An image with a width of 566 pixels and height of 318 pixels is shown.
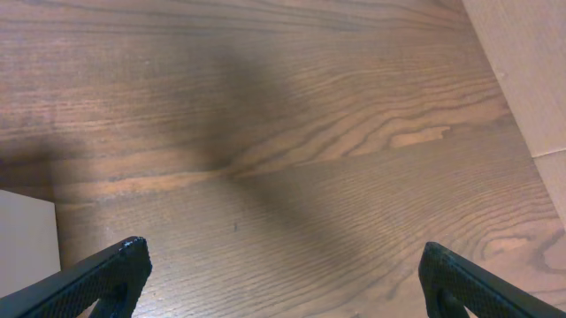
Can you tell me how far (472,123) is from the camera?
46.6cm

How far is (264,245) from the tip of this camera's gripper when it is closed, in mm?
229

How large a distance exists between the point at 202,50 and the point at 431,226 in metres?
0.38

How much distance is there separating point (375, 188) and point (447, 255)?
12.01 inches

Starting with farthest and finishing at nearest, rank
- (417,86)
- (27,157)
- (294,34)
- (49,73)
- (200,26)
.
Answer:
(417,86), (294,34), (200,26), (49,73), (27,157)

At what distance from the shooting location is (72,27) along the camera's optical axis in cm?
31.9

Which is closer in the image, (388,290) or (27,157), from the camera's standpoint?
(27,157)

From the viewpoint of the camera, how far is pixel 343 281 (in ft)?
1.08

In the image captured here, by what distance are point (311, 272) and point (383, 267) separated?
0.10 m

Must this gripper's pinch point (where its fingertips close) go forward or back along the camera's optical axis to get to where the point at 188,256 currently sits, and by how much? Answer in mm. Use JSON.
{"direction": "forward", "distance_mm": 195}

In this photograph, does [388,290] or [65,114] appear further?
[388,290]

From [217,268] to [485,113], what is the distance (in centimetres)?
49.3

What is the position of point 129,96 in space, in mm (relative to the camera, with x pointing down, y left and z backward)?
(-68, 167, -316)

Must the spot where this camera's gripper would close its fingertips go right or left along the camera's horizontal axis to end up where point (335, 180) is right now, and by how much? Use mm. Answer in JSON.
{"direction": "right", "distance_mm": 70}

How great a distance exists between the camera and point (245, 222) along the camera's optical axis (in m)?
0.32

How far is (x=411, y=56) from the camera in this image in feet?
1.53

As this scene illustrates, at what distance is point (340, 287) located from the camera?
32.6cm

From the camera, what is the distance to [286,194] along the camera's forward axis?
33.8cm

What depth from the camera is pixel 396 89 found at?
437 millimetres

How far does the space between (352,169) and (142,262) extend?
31.4 centimetres

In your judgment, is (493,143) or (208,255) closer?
(208,255)

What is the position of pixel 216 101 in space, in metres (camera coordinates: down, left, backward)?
(-0.068, 0.077, -0.345)

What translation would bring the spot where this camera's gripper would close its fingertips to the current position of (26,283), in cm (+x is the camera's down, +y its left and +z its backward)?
(5.1, 17.4, -10.0)

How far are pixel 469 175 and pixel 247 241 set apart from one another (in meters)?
0.35

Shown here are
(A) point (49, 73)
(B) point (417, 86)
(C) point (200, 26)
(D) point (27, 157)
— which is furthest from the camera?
(B) point (417, 86)

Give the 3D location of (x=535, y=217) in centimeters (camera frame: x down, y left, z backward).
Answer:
(9.4, -40.1, -44.6)

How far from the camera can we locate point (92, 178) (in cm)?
28.3
